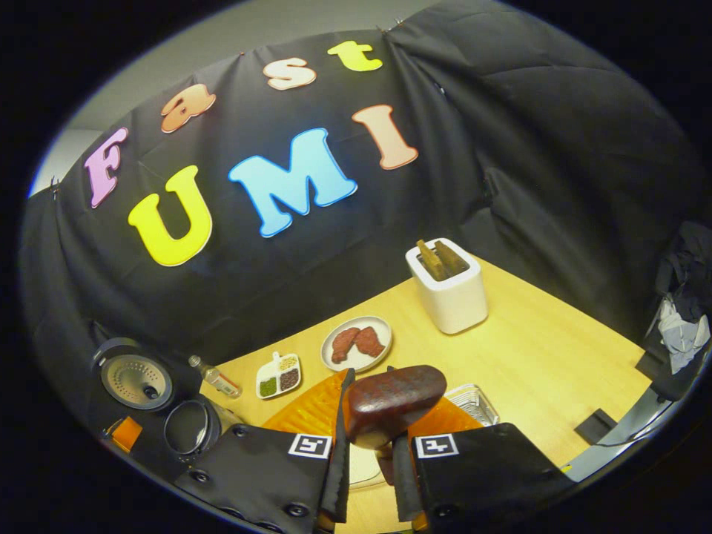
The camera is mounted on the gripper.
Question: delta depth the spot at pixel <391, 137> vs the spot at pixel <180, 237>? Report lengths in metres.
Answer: 0.132m

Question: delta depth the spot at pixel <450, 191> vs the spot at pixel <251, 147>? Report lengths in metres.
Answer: 0.200m

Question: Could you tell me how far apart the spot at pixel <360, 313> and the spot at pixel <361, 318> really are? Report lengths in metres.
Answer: 0.079m

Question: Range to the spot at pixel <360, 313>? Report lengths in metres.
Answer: 0.743m

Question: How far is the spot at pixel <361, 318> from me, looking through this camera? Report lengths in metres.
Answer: 0.664m

